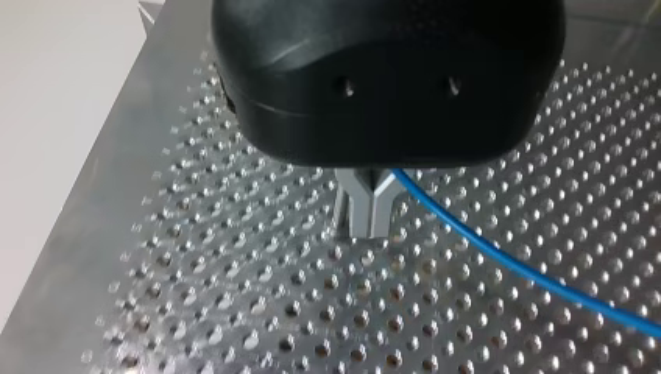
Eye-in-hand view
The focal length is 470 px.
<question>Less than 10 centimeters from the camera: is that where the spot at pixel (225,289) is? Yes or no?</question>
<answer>no</answer>
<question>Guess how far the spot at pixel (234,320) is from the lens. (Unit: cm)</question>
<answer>About 27 centimeters.</answer>
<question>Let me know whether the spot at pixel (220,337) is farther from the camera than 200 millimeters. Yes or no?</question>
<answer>yes</answer>
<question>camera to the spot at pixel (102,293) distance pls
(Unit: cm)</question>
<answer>About 27 centimeters.</answer>
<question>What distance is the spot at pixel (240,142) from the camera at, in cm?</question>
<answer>The depth is 33 centimeters.</answer>
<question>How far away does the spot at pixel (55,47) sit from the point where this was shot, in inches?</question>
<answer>Depth: 16 inches.</answer>
